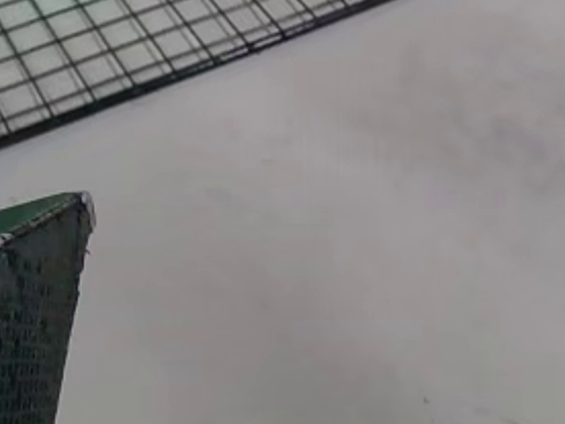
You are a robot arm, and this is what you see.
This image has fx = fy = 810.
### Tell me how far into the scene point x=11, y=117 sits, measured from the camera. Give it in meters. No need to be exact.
About 0.22 meters.

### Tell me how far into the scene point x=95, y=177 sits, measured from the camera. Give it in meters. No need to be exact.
About 0.21 meters.

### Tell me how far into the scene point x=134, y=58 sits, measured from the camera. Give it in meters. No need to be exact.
About 0.24 meters.

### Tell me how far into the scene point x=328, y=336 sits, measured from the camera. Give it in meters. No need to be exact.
About 0.19 meters.

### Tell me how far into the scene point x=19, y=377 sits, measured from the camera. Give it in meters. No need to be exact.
About 0.08 meters.

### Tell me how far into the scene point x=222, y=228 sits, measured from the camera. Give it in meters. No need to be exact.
About 0.20 meters.

